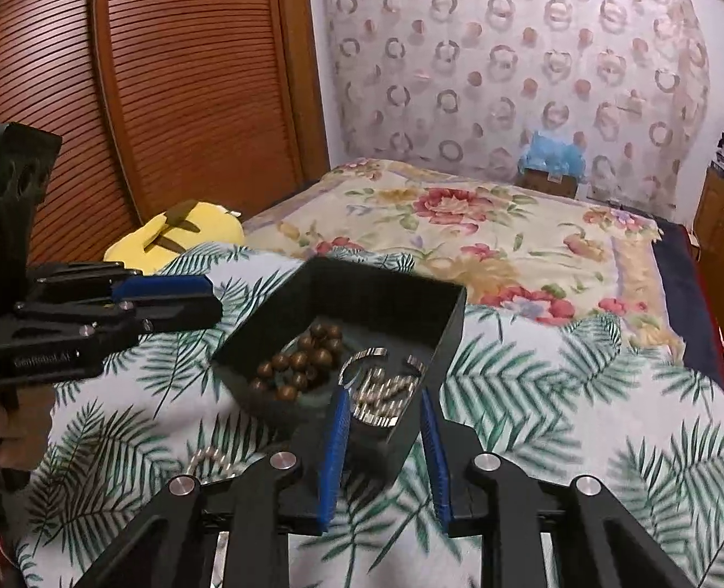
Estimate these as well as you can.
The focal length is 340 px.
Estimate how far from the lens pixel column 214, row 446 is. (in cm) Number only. 20.7
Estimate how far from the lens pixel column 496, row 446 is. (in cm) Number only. 18.0
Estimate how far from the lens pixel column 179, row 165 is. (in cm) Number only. 86.4
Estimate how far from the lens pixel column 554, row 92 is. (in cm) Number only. 137.9
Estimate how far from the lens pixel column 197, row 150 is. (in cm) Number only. 90.7
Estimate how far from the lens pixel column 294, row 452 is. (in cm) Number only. 8.4
